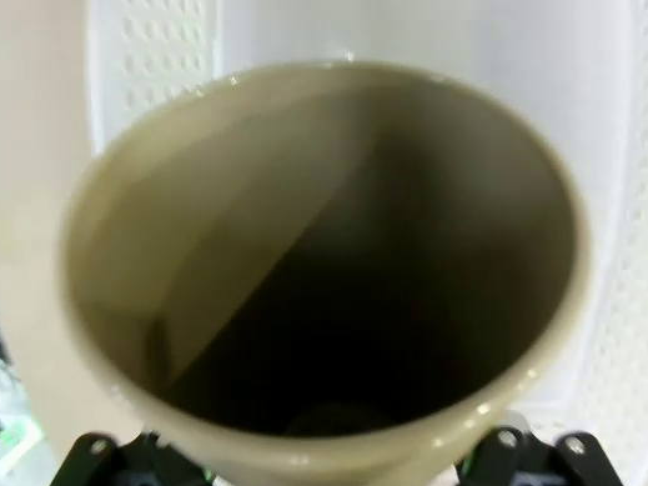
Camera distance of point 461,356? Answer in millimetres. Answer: 125mm.
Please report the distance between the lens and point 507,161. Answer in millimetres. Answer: 93mm.
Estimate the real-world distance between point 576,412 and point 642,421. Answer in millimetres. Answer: 57mm.
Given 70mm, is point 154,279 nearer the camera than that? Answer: No.
